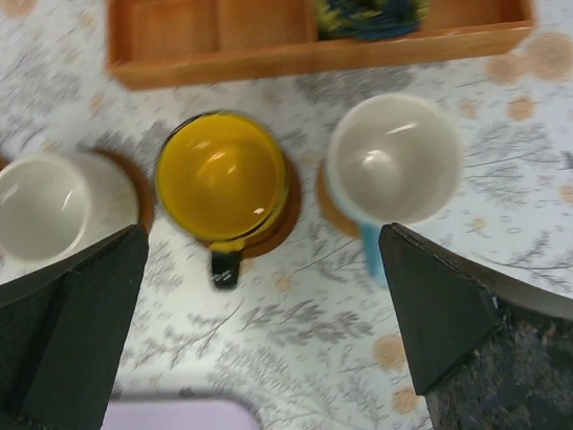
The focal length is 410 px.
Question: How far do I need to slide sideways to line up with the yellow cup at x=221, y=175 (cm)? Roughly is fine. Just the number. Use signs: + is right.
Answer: -4

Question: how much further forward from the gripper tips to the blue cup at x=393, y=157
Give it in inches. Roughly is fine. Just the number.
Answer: 6

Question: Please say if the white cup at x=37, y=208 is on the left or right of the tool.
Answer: left

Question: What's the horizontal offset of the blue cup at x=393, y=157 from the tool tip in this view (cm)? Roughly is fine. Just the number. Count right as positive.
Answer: 11

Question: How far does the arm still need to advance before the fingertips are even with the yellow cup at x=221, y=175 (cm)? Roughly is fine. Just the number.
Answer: 15

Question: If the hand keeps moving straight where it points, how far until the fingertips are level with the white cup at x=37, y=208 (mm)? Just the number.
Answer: 111

